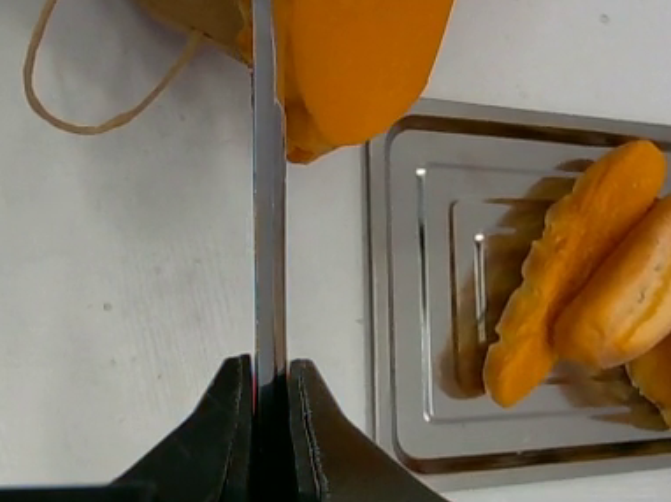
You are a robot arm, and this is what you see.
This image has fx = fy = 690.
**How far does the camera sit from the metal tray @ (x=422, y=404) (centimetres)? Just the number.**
46

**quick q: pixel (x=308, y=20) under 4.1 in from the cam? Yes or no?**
No

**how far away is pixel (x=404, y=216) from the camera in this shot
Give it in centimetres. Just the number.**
47

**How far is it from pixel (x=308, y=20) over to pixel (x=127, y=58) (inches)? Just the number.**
10

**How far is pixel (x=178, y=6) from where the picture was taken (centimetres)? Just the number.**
38

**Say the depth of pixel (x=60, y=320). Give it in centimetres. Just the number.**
38

